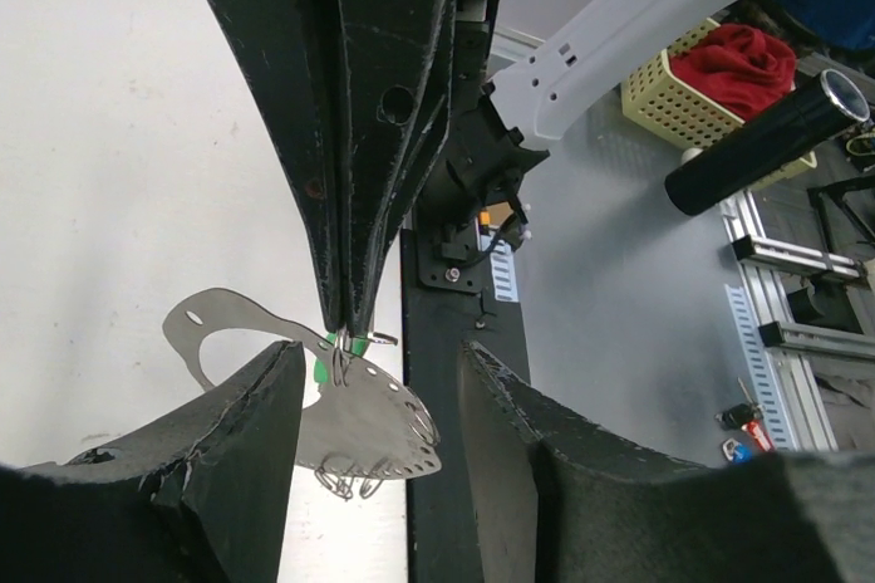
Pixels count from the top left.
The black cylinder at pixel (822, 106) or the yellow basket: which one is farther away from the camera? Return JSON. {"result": "yellow basket"}
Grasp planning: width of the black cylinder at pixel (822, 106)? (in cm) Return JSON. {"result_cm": 6.6}
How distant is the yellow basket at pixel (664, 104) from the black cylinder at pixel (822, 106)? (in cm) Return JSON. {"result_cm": 18.8}
